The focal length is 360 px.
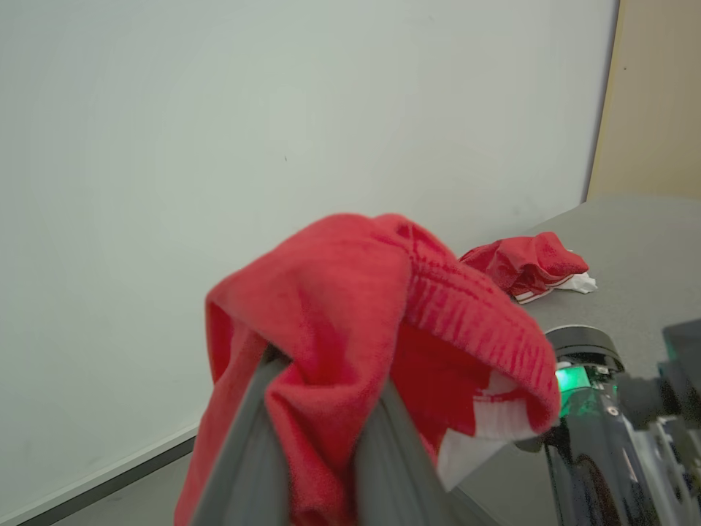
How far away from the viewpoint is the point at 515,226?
50.70 inches

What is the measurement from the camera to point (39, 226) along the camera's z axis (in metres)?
0.51

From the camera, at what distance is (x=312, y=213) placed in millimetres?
793

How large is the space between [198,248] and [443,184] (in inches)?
26.62

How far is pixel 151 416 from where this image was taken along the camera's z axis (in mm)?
693

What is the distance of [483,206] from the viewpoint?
1.15m

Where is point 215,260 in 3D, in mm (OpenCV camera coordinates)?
(-270, -6, 693)

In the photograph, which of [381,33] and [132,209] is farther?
[381,33]

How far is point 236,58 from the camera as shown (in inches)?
24.58

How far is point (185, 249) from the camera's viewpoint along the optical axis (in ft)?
2.14

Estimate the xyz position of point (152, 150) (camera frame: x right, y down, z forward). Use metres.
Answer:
(-0.335, -0.194, 0.580)

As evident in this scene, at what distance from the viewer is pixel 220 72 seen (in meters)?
0.61

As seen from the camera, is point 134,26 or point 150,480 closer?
point 134,26

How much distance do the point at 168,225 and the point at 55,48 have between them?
303 millimetres

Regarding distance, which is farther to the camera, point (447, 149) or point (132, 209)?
point (447, 149)

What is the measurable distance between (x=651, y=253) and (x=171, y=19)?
99.6cm

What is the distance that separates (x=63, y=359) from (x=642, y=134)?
71.50 inches

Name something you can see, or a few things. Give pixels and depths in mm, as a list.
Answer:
- sofa (661, 241): 817 mm
